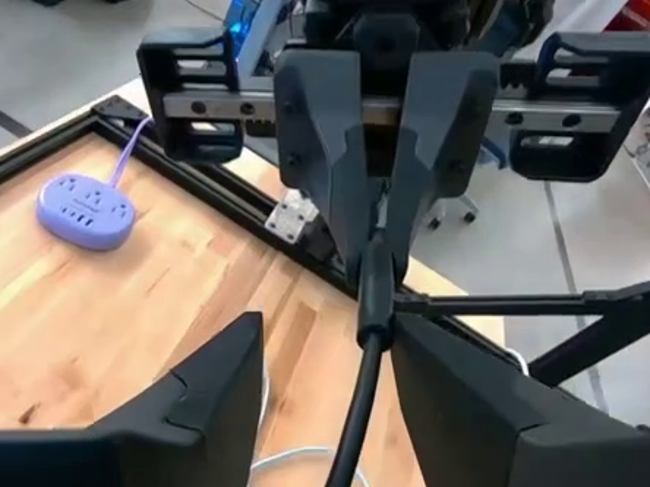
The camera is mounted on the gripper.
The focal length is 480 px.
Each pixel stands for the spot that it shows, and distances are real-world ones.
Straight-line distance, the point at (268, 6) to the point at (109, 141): 184.1 centimetres.
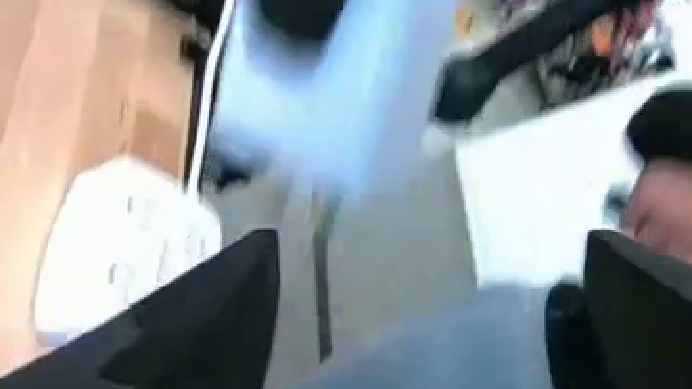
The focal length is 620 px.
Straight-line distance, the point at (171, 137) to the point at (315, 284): 155.6 centimetres.
